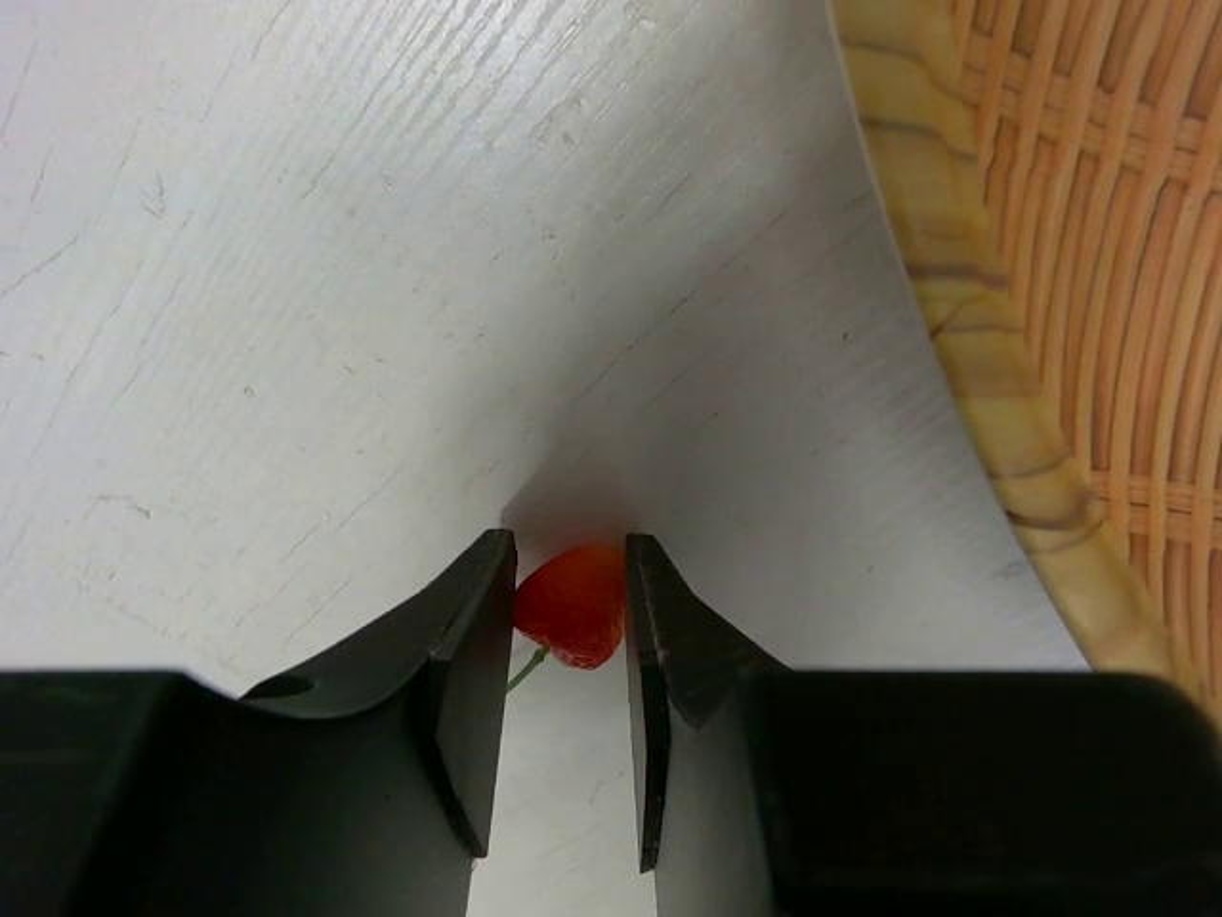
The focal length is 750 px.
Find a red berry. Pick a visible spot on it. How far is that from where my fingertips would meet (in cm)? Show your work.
Where the fingertips would meet: at (569, 550), depth ≈ 14.9 cm
Red berry: at (569, 602), depth ≈ 14.2 cm
Ahead = object depth - fingertip depth = 14.2 - 14.9 = -0.7 cm
Right of the fingertips ≈ 0.0 cm
Down from the fingertips ≈ 0.9 cm
Distance = sqrt(ahead^2 + right^2 + down^2) = sqrt((-0.7)^2 + 0.0^2 + 0.9^2) = 1.1 cm
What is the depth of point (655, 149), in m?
0.11
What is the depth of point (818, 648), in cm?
15.9
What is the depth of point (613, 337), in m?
0.13
